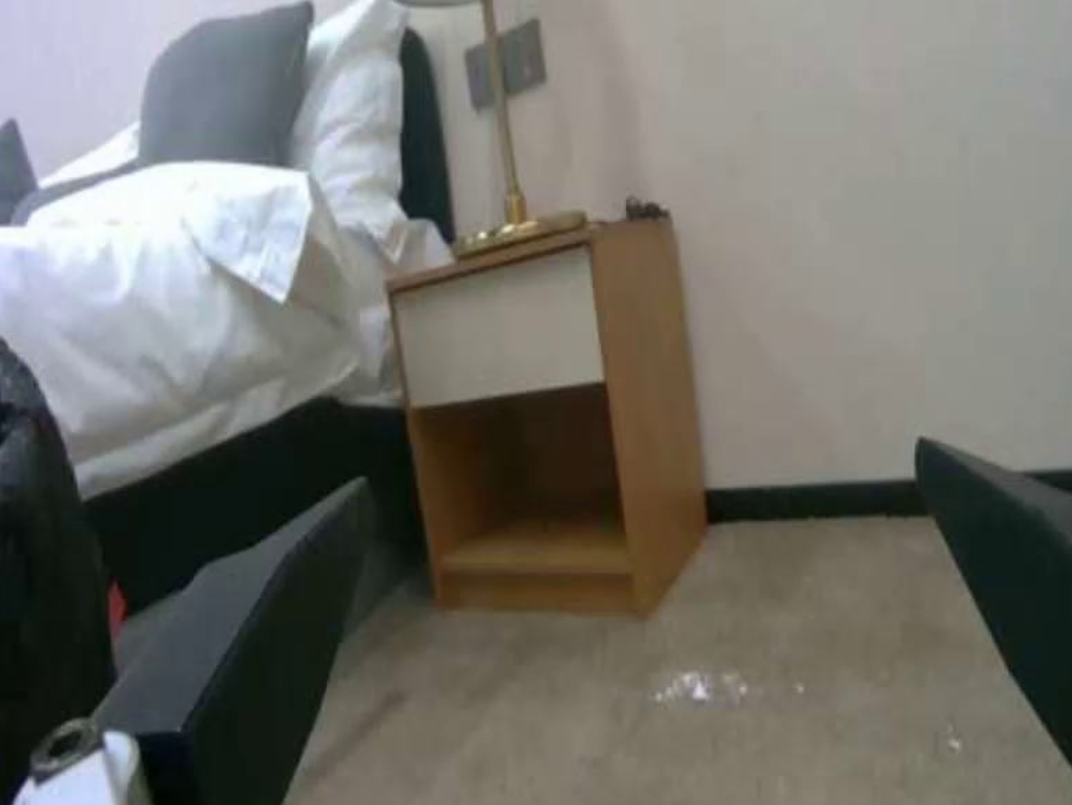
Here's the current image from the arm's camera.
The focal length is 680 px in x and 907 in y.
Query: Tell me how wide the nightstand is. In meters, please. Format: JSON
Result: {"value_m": 0.490}
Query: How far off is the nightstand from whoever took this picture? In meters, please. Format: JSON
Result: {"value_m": 1.000}
